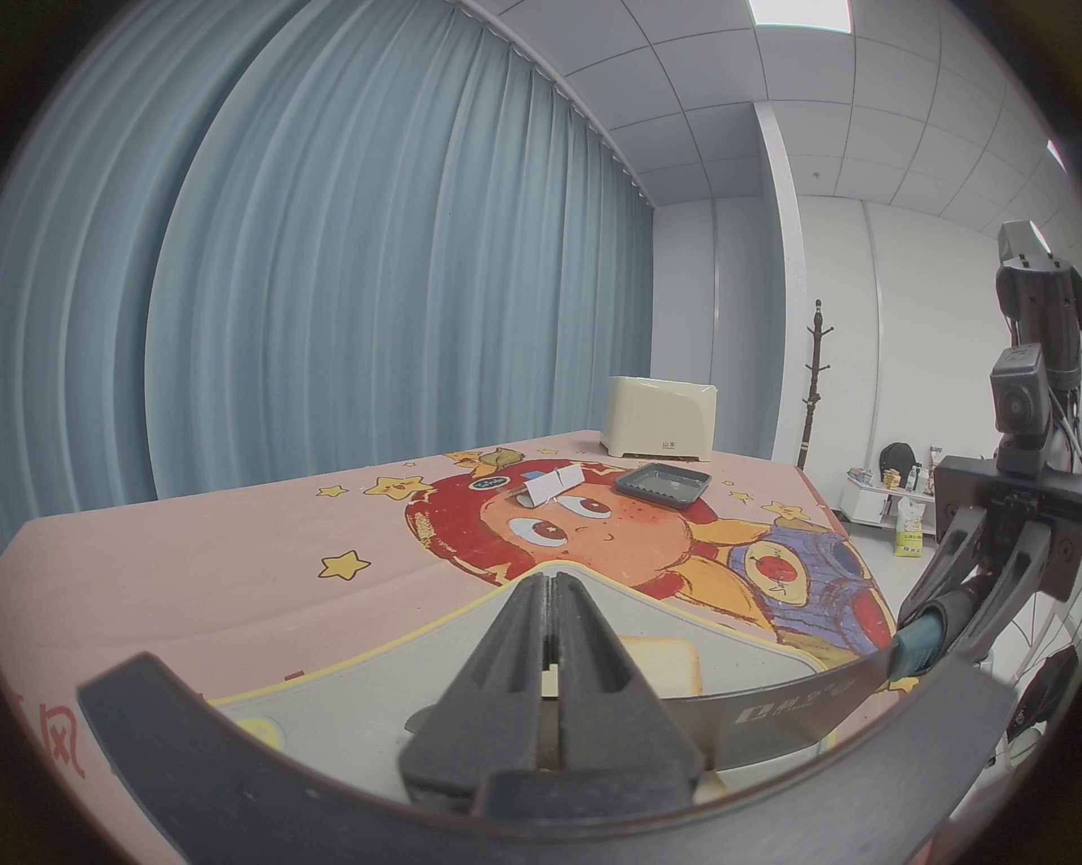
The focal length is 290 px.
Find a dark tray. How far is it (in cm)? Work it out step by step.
Pixel: (685, 485)
Opposite edges: (627, 473), (701, 493)
Size in pixels = √((701 - 627)² + (493 - 473)²) = 77 px
Actual size ≈ 10.7 cm
Depth = focal length × actual size / size in pixels = 290 × 10.7 / 77 = 40.3 cm
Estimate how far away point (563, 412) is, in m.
1.662
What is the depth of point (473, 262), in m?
1.032
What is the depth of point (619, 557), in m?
0.224
